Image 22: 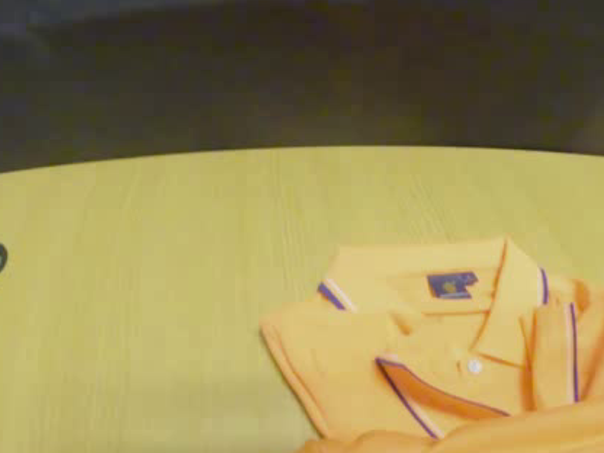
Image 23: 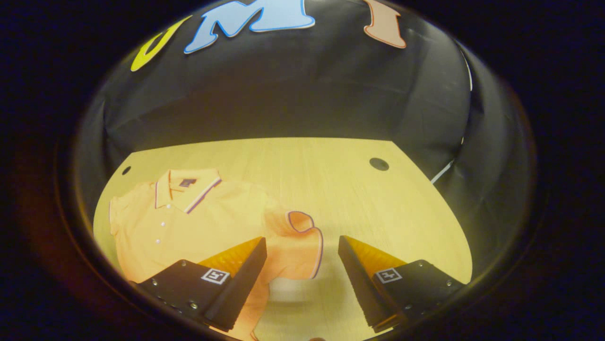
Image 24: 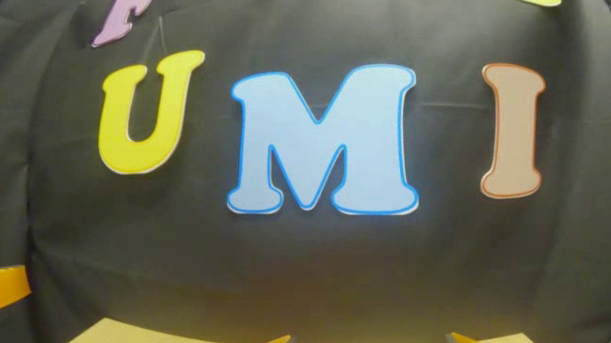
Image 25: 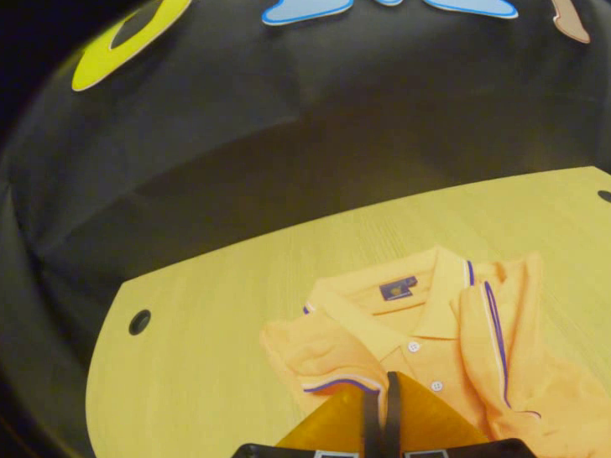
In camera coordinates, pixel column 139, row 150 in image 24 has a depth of 63.9 centimetres.
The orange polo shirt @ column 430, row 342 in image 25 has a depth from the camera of 19.9 centimetres.
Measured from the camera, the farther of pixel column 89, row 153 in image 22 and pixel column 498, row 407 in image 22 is pixel column 89, row 153 in image 22.
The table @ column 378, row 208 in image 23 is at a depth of 23.7 centimetres.
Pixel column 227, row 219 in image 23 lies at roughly 21.0 centimetres from the camera.
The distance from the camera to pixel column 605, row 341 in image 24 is 37.8 centimetres.
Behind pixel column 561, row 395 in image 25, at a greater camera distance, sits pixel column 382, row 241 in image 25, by 27.3 centimetres.
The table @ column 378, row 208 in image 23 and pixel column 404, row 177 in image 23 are 15.2 centimetres apart.
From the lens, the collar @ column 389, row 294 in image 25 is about 26.7 centimetres away.
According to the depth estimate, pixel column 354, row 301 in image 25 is 27.5 centimetres from the camera.
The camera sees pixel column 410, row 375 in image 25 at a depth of 18.1 centimetres.
